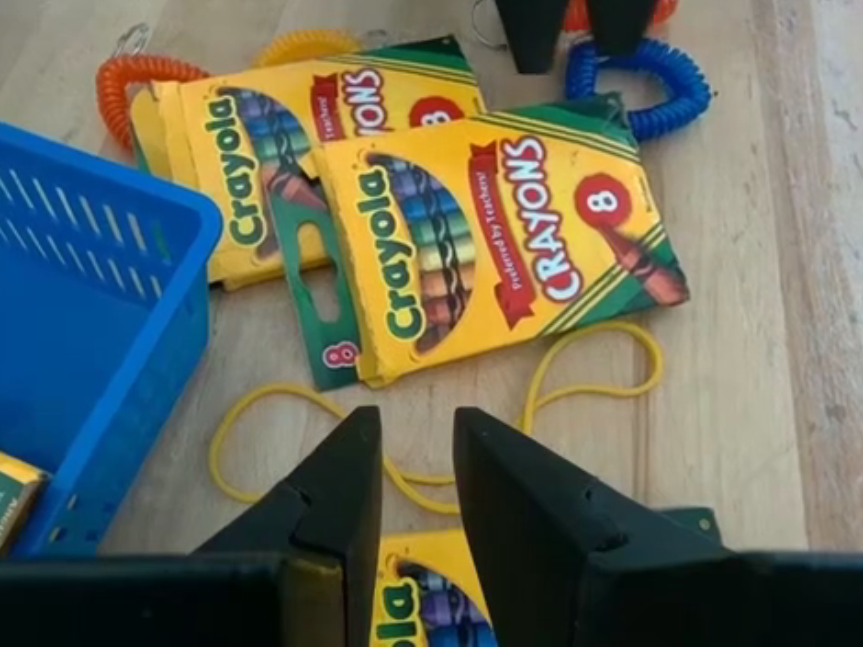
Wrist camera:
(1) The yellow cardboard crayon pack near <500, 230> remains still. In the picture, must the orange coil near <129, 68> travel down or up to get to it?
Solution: down
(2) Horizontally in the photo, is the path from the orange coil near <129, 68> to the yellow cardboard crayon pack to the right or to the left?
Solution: right
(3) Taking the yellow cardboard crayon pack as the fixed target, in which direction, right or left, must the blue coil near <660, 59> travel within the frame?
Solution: left
